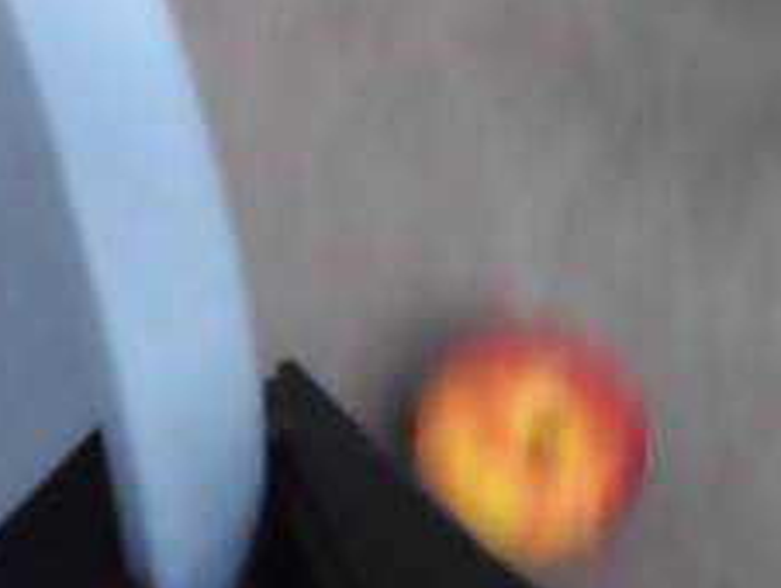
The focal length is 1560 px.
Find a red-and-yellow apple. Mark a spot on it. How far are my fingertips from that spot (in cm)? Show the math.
Where the fingertips would meet: at (239, 476), depth ≈ 12.3 cm
Red-and-yellow apple: at (527, 444), depth ≈ 52.9 cm
Forward = object depth − fingertip depth = 52.9 − 12.3 = 40.6 cm
Right of the fingertips ≈ 10.0 cm
Down from the fingertips ≈ 8.7 cm
Total distance = √(forward² + right² + down²) = √(40.6² + 10.0² + 8.7²) = 42.7 cm
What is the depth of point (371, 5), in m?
0.670
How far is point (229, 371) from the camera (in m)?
0.105
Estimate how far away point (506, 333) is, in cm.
58.5
